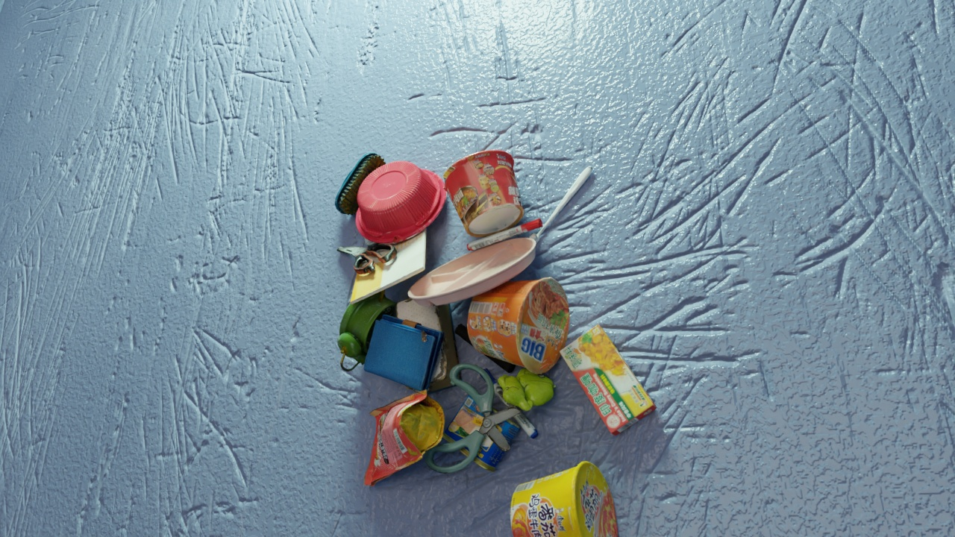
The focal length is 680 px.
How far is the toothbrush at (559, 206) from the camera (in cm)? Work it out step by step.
Edges: (591, 166), (533, 240)
Physical size parallel to the image plane ≈ 16.4 cm
Apparent size = √((591 - 533)² + (240 - 166)²) = 94 px
Distance = focal length · physical size / apparent size = 680 · 16.4 / 94 = 118.6 cm
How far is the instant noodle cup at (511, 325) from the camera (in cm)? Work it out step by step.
Edges: (466, 324), (569, 324)
Physical size parallel to the image plane ≈ 16.5 cm
Apparent size = 569 - 466 = 103 px
Distance = focal length · physical size / apparent size = 680 · 16.5 / 103 = 108.9 cm
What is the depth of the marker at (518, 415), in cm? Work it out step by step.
Edges: (492, 385), (538, 435)
Physical size parallel to the image plane ≈ 11.0 cm
Apparent size = √((538 - 492)² + (435 - 385)²) = 68 px
Distance = focal length · physical size / apparent size = 680 · 11.0 / 68 = 110.0 cm
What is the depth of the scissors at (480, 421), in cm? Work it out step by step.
Edges: (475, 365), (441, 473)
Physical size parallel to the image plane ≈ 17.8 cm
Apparent size = √((475 - 441)² + (473 - 365)²) = 113 px
Distance = focal length · physical size / apparent size = 680 · 17.8 / 113 = 107.1 cm
